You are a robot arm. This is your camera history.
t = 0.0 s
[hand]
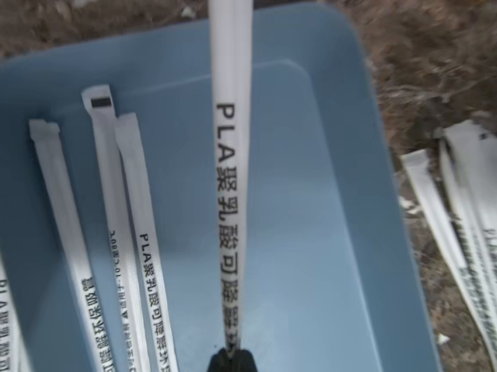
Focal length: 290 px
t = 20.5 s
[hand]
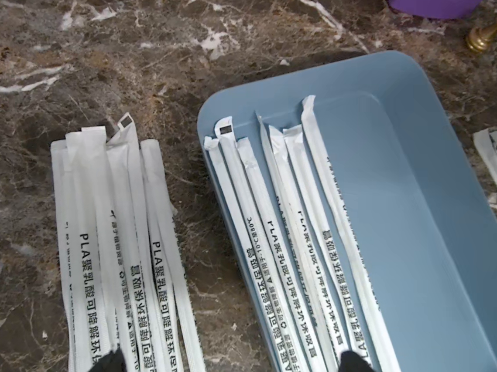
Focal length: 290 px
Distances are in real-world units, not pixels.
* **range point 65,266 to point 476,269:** 29.6 centimetres
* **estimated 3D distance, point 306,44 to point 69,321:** 27.9 centimetres
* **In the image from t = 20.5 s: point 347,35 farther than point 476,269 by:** 5.6 centimetres
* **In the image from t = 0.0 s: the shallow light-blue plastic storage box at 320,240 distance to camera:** 18.9 centimetres
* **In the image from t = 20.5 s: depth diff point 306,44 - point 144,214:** 8.4 centimetres
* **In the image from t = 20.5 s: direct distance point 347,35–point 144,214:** 24.3 centimetres
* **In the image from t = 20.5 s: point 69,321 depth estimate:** 17.2 centimetres
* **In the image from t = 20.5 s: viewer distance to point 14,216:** 18.2 centimetres
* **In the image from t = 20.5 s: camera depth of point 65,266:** 17.8 centimetres
